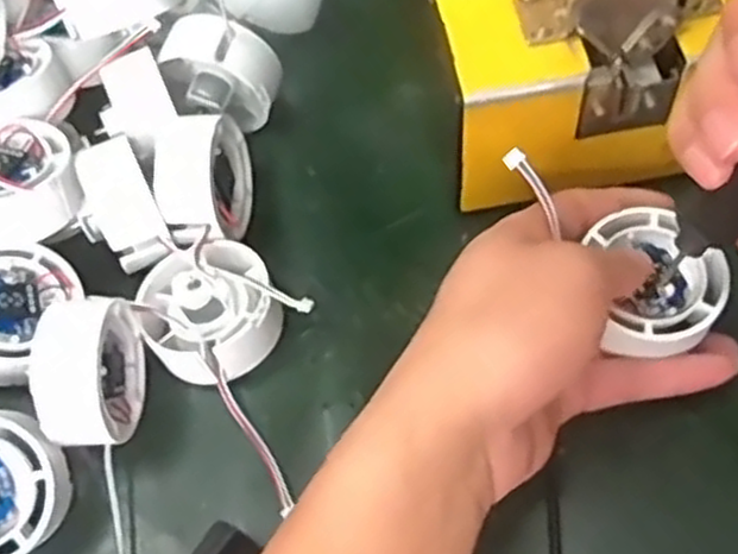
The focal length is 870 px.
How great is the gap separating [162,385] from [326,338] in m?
0.069

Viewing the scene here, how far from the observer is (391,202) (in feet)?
1.273

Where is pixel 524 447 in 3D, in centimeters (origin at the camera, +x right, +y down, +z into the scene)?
(5.0, 5.4, 27.7)

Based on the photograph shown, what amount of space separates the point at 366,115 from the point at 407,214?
69 mm

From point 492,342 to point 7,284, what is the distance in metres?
0.202

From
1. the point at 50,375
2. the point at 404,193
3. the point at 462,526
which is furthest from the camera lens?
the point at 404,193

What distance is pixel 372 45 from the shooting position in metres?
0.452

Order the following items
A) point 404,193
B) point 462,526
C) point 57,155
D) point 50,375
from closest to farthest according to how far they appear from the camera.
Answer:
point 462,526, point 50,375, point 57,155, point 404,193

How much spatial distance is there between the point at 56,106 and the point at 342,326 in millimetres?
161

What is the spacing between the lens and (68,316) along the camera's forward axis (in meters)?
0.314

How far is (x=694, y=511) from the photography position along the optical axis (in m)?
0.310

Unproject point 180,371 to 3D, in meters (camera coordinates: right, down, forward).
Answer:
(-0.075, 0.038, 0.345)

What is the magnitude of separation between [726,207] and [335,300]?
15.7cm

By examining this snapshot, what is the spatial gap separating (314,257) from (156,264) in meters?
0.066

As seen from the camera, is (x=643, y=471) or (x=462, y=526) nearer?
(x=462, y=526)

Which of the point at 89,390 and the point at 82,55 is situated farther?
the point at 82,55

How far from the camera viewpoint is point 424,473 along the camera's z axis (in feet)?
0.812

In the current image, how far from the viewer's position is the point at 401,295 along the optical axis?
0.361m

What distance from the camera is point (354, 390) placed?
0.336m

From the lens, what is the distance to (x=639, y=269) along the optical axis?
0.306 metres

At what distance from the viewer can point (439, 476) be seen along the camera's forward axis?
25.0cm

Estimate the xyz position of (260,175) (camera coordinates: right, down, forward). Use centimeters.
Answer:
(-5.0, -4.7, 39.9)

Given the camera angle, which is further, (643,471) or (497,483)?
(643,471)
